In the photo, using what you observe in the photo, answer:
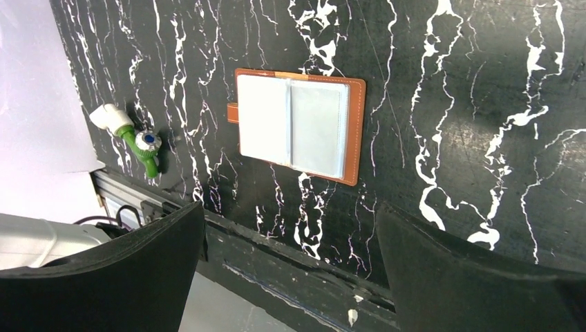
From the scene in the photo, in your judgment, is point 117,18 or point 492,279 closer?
point 492,279

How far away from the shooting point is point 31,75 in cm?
58.4

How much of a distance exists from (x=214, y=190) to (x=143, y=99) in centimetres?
19.6

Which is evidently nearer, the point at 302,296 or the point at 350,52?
the point at 350,52

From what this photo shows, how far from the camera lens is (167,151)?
1.636 feet

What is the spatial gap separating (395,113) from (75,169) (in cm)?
74.0

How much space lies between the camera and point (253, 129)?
34.1 centimetres

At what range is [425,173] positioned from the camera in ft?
0.850

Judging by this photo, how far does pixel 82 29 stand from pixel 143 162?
0.267m

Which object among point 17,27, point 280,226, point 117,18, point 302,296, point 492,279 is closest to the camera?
point 492,279

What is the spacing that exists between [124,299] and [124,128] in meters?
0.510

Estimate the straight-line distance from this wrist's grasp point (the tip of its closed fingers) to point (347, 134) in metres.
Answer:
0.153

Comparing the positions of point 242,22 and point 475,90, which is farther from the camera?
point 242,22

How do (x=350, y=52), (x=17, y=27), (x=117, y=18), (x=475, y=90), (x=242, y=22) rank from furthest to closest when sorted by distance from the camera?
1. (x=17, y=27)
2. (x=117, y=18)
3. (x=242, y=22)
4. (x=350, y=52)
5. (x=475, y=90)

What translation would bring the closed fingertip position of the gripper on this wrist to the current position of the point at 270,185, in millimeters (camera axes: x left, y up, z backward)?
(27, -1, -229)

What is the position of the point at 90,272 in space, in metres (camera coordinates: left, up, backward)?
(0.045, -0.023, -0.066)

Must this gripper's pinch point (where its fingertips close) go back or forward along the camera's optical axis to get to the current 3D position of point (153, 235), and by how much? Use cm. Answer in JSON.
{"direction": "back", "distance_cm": 5.1}

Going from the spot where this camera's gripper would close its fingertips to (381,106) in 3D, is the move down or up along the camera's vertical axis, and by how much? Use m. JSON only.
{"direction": "up", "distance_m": 0.074}

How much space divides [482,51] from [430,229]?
168 millimetres

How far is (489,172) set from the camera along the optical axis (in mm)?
230

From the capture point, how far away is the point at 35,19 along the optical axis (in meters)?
0.570

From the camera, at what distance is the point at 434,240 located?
0.307 feet

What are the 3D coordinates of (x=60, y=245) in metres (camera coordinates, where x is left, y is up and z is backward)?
(0.302, -0.098, -0.384)

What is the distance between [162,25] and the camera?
1.306 feet

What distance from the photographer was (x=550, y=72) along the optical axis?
0.190 meters

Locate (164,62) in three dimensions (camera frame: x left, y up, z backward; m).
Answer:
(0.182, 0.151, -0.422)

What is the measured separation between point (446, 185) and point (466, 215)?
1.18 inches
